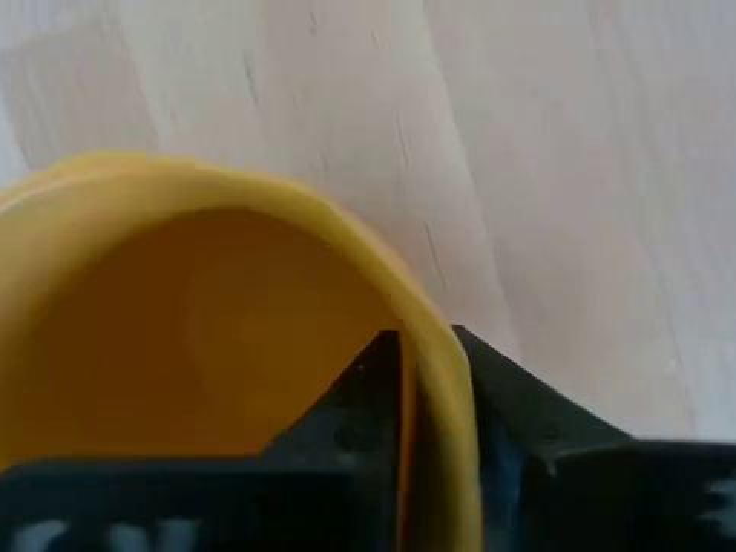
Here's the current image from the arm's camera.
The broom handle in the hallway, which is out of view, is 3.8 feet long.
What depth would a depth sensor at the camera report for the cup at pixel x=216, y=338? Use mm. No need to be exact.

157

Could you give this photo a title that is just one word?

Grasping

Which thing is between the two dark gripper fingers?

The rim of the yellow-orange cup is between the gripper fingers.

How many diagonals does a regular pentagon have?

A regular pentagon has five diagonals.

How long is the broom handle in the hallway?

3.8 feet

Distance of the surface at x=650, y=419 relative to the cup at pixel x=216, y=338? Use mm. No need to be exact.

142

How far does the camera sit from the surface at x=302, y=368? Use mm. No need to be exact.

159

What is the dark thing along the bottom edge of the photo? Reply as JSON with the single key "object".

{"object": "gripper"}

